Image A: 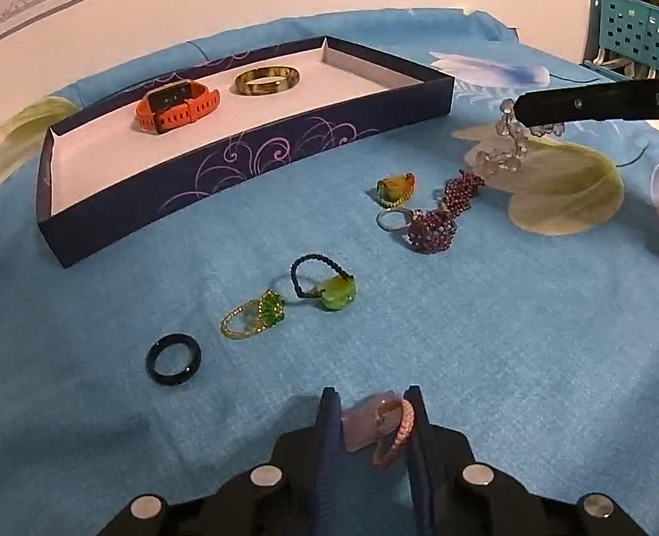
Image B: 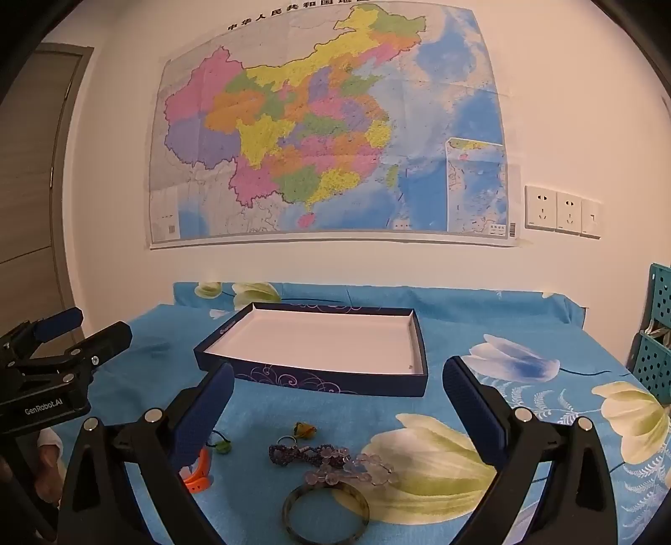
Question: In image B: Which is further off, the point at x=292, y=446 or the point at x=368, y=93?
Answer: The point at x=368, y=93.

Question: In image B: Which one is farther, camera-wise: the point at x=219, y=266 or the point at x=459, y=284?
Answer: The point at x=219, y=266.

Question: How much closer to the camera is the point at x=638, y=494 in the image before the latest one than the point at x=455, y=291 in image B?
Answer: 382 millimeters.

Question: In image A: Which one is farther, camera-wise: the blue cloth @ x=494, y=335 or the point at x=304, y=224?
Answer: The point at x=304, y=224.

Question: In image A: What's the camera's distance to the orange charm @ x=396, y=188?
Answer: 202 millimeters.

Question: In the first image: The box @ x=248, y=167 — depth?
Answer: 224 millimeters.

